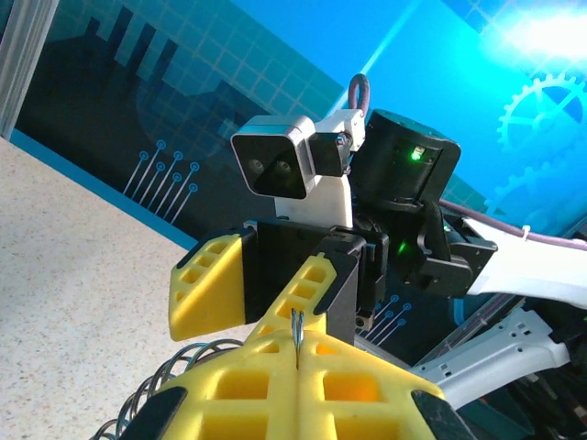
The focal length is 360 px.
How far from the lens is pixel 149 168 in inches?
27.35

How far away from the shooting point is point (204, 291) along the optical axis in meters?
0.18

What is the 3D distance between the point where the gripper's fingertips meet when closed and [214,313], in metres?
0.11

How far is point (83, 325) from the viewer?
0.44 meters

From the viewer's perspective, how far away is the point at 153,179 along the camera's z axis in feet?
2.31

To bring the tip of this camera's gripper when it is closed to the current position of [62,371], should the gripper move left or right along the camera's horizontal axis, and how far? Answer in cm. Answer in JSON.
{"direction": "left", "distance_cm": 25.2}

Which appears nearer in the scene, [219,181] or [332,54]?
[332,54]

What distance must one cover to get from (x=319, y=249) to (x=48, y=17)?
2.243ft

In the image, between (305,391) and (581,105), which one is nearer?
(305,391)

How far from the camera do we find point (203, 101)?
64.0cm

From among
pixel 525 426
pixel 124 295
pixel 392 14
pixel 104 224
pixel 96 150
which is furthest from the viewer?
pixel 525 426

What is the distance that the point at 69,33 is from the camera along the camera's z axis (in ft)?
2.00

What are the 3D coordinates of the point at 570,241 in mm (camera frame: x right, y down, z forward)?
(275, 22, 350)

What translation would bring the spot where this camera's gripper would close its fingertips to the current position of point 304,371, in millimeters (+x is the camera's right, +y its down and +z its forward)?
(1, -5, -24)

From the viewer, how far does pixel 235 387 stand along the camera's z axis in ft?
0.24

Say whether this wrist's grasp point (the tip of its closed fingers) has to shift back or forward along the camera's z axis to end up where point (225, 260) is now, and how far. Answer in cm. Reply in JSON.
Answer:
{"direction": "forward", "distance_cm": 10.4}

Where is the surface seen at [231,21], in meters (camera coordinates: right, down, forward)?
(-0.102, -0.327, 0.586)

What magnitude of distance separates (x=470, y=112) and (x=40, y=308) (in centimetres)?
70.7

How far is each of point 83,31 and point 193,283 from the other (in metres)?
0.63

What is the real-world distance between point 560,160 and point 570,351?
0.40 m

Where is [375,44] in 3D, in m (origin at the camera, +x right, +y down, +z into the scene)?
(0.136, -0.289, 0.585)

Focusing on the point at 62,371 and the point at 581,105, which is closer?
the point at 62,371

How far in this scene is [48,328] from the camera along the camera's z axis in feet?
1.35

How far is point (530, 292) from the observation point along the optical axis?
345mm

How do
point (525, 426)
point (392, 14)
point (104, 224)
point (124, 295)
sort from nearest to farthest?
point (124, 295) < point (392, 14) < point (104, 224) < point (525, 426)

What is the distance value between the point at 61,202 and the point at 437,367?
0.62 meters

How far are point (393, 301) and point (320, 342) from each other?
2.431 feet
